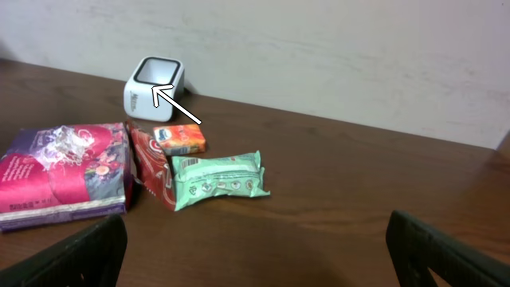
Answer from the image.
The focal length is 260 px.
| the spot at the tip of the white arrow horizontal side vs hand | Left. |
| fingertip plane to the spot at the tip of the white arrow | 38cm. |
